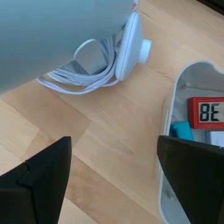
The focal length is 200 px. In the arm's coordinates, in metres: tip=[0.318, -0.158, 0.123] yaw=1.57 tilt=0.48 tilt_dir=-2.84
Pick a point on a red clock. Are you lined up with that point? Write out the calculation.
Red clock: pixel (221, 112)
Where the gripper would land: (124, 137)
Gap right in the image ≈ 0.106 m
Gap up in the image ≈ 0.029 m
Image right, in the arm's axes = (cos(yaw), sin(yaw)) = (cos(1.57), sin(1.57)) = (0.001, 1.000)
Image up, in the arm's axes = (-sin(yaw), cos(yaw)) = (-1.000, 0.001)
Move = gap right × image right + gap up × image up = 0.106 × (0.001, 1.000) + 0.029 × (-1.000, 0.001) = (-0.029, 0.106) m
New position = tip + move = (0.318, -0.158) + (-0.029, 0.106) = (0.289, -0.052) m
Distance to move = √((-0.029)² + 0.106²) = 0.110 m
Lined up (within 0.02 m)? 0.110 ≥ 0.02, so no
